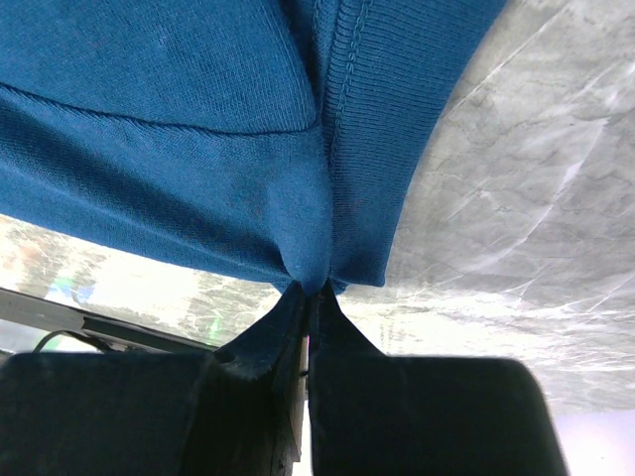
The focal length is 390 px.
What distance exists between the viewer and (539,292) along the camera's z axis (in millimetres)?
129

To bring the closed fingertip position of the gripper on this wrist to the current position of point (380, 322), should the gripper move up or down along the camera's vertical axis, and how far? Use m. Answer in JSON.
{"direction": "down", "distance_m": 0.022}

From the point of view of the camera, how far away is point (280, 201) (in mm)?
103

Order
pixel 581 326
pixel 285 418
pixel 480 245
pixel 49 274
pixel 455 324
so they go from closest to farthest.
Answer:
pixel 285 418 < pixel 480 245 < pixel 581 326 < pixel 455 324 < pixel 49 274

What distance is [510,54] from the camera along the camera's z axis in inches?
2.52

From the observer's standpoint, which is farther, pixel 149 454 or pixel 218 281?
pixel 218 281

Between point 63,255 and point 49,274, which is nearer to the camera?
point 63,255

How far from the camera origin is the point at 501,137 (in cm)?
7.9

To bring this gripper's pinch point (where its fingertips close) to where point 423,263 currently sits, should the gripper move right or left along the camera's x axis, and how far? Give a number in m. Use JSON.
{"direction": "right", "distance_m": 0.037}

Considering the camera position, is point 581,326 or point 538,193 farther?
point 581,326

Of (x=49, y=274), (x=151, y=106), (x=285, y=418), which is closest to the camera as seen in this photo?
(x=285, y=418)

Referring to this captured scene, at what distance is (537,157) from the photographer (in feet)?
0.266

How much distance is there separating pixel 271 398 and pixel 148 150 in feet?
0.243

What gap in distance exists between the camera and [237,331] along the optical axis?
25.0cm

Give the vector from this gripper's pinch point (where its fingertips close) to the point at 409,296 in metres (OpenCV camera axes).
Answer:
(0.038, 0.005, 0.003)

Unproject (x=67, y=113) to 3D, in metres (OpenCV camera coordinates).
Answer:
(-0.063, -0.030, 0.094)

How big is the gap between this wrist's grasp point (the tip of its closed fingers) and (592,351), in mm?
121

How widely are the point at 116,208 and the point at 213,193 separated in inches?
1.34

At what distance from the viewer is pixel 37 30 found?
77 mm

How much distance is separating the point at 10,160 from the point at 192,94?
6.4 cm

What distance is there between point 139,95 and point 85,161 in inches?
1.39

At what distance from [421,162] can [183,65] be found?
0.054 meters

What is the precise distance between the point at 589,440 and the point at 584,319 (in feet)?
0.645

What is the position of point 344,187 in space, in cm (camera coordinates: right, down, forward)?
(0.5, -1.2, 9.8)

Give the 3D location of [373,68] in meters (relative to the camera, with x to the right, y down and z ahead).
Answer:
(0.009, -0.030, 0.070)

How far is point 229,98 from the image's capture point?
0.267ft

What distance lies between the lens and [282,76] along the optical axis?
74 mm
